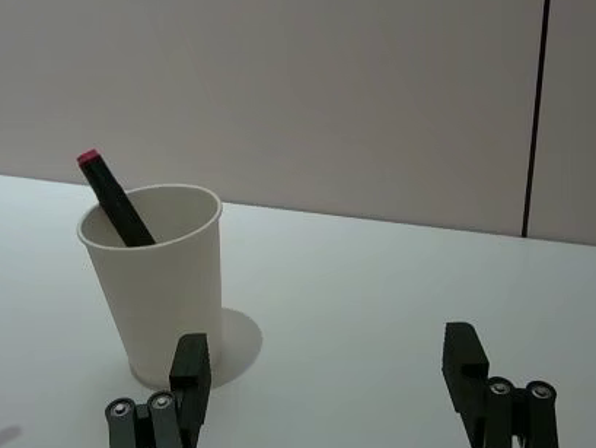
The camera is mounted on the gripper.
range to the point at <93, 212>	37.5cm
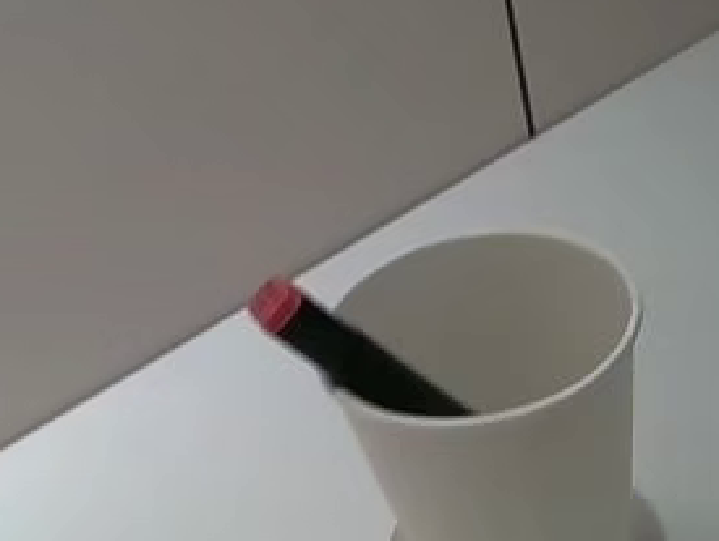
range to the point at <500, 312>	32.5cm
